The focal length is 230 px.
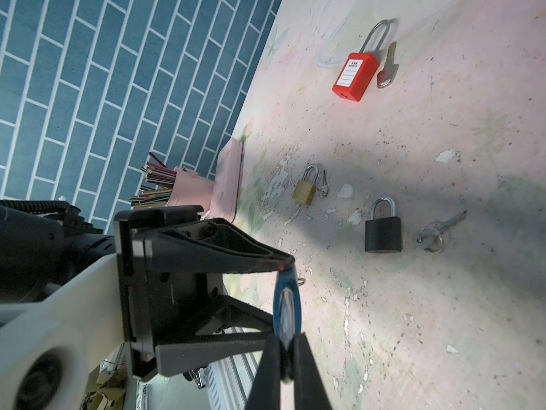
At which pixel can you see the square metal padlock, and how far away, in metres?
(383,234), 0.201 metres

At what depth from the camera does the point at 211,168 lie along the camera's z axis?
743mm

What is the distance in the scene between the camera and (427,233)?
0.592 feet

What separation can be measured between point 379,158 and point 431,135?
0.05 meters

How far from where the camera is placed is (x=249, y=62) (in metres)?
0.70

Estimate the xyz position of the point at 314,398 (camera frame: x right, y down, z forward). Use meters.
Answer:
(0.011, 0.049, 0.061)

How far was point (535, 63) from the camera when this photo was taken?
0.511 feet

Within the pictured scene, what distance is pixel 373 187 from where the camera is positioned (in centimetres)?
23.6

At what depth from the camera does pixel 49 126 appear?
0.56 metres

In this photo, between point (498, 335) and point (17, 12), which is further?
point (17, 12)

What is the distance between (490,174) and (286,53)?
18.39 inches

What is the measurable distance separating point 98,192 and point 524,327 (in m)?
0.80

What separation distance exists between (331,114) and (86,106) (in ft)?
1.91

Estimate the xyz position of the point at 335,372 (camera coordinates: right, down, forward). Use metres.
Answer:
(0.061, 0.151, 0.213)

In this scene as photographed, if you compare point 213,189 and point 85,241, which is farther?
point 213,189

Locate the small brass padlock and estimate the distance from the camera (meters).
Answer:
(305, 193), 0.311 meters

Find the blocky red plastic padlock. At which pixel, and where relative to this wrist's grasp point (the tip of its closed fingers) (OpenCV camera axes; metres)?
(355, 76), offset (0.095, -0.197, 0.184)

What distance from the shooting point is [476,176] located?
0.17 metres

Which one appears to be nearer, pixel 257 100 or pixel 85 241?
pixel 85 241

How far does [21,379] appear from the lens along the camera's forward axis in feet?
0.25
